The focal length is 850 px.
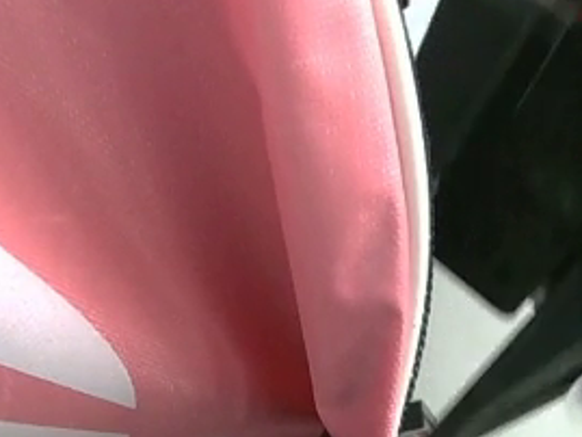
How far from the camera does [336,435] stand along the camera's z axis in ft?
0.389

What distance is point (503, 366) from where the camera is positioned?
7.98 inches

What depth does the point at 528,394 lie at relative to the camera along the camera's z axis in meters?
0.204

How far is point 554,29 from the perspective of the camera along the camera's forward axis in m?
0.191

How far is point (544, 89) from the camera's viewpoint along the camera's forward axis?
0.198m

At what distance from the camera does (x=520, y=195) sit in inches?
8.34

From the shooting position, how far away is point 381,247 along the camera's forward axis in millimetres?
108

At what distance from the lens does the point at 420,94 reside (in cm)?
20.7
